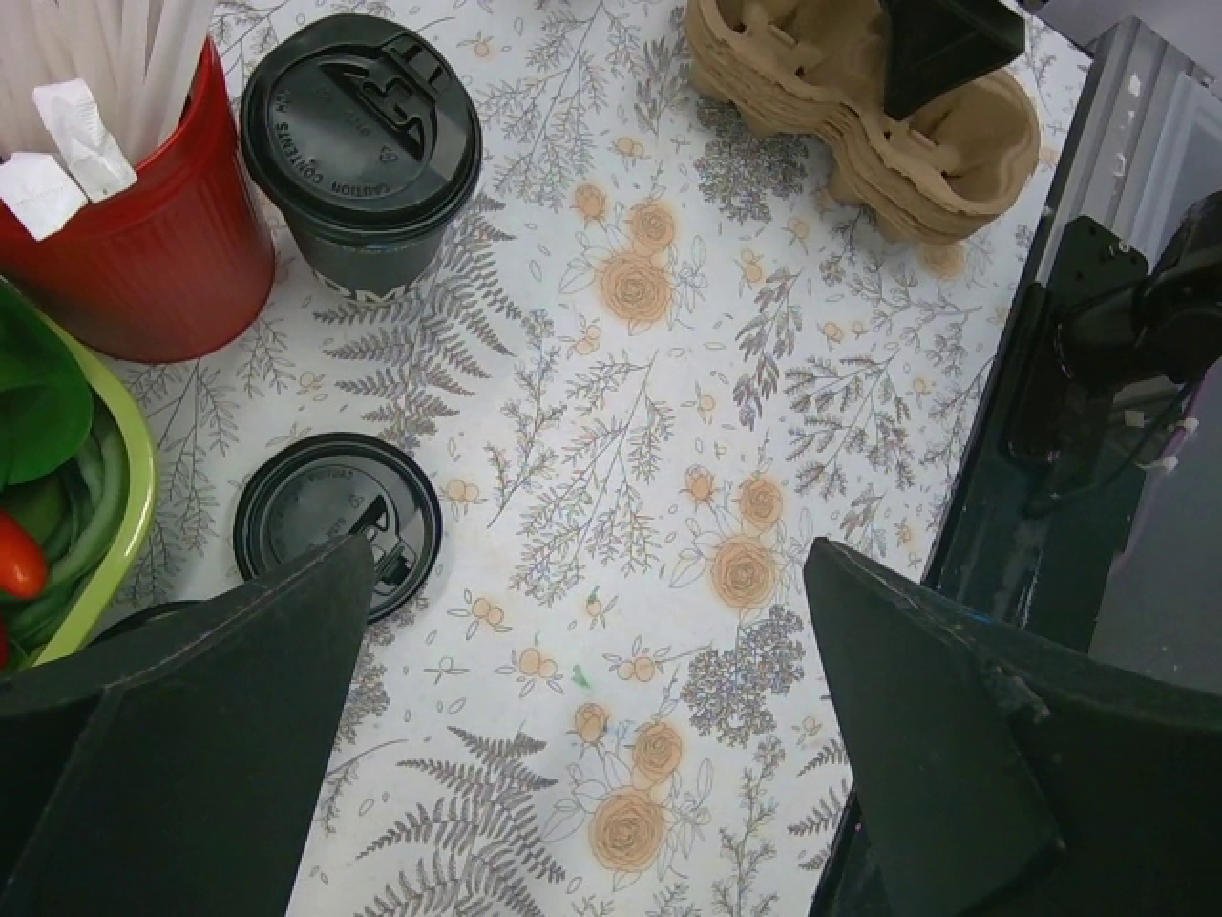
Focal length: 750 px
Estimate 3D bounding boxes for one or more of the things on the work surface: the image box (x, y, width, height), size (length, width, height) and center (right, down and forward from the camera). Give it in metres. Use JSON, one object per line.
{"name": "black disposable coffee cup", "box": [241, 15, 242, 289], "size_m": [0.085, 0.080, 0.121], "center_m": [-0.108, -0.114, 0.329]}

